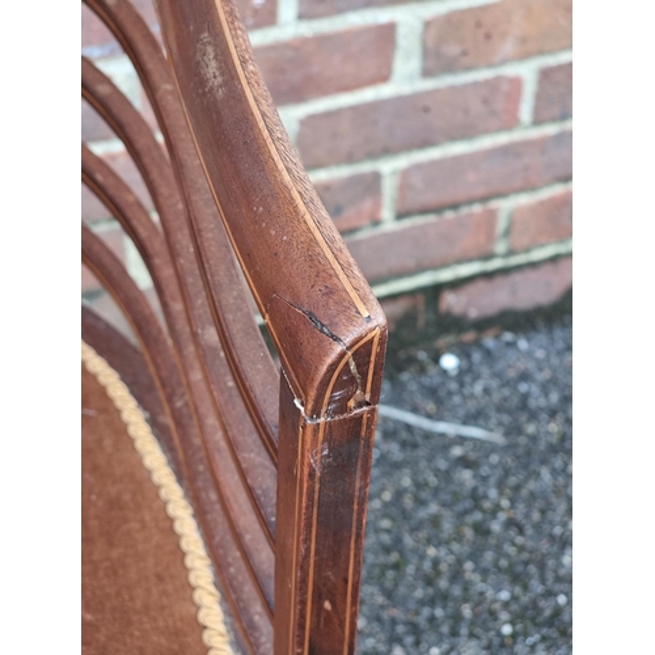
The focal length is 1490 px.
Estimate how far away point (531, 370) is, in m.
1.469
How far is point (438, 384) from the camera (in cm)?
144.9
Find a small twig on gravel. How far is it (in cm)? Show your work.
Position in the image: (440, 426)
Opposite edges: (377, 410), (506, 442)
Size in the image = √((506 − 377)² + (442 − 410)²) = 133 px
True size ≈ 12.4 cm
Depth = focal length × true size / size in the image = 1490 × 12.4 / 133 = 138.9 cm
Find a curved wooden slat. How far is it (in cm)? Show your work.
Position in the image: (201, 228)
Opposite edges: (118, 0), (275, 448)
Size in the image = √((275 − 118)² + (448 − 0)²) = 475 px
True size ≈ 25.1 cm
Depth = focal length × true size / size in the image = 1490 × 25.1 / 475 = 78.7 cm
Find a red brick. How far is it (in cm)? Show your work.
Position in the image: (409, 122)
Opposite edges: (299, 146), (519, 98)
Size in the image = √((519 − 299)² + (146 − 98)²) = 225 px
True size ≈ 19.7 cm
Depth = focal length × true size / size in the image = 1490 × 19.7 / 225 = 130.5 cm
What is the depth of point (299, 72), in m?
1.233
